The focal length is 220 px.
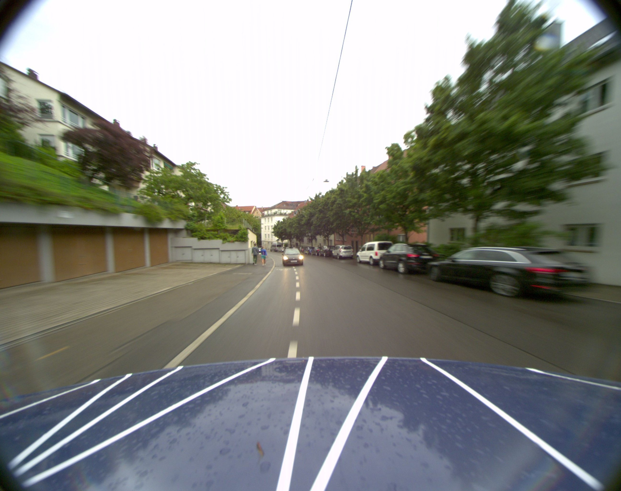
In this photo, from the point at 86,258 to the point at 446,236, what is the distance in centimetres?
2240

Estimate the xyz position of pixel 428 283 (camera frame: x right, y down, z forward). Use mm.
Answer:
(4914, 1516, 9205)

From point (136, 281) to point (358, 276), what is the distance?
10.5 meters

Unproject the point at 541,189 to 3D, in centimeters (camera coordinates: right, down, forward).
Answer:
(769, -194, 729)

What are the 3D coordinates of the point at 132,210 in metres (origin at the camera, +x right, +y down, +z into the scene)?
(-10.12, -2.11, 12.31)

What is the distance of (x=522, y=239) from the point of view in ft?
26.2

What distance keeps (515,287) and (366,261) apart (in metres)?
11.6

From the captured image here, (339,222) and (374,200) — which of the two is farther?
(339,222)

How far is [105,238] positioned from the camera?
35.8 feet

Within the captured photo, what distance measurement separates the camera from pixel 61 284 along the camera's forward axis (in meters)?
8.76

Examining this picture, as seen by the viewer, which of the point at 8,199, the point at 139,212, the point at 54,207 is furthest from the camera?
the point at 139,212

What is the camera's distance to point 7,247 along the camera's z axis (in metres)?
7.08

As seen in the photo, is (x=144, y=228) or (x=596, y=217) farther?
(x=144, y=228)

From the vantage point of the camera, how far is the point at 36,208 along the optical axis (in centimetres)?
713

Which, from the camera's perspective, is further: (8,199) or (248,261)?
(248,261)

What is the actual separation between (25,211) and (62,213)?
3.93ft

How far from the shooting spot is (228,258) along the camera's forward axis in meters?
18.3

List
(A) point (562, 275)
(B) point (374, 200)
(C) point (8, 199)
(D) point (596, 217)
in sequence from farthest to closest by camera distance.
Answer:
1. (B) point (374, 200)
2. (D) point (596, 217)
3. (C) point (8, 199)
4. (A) point (562, 275)

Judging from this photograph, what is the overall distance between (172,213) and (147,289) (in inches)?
372

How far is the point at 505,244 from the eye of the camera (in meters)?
8.28

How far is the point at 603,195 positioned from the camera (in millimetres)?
8657

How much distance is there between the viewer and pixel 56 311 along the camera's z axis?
17.9 feet

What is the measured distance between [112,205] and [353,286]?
13069mm
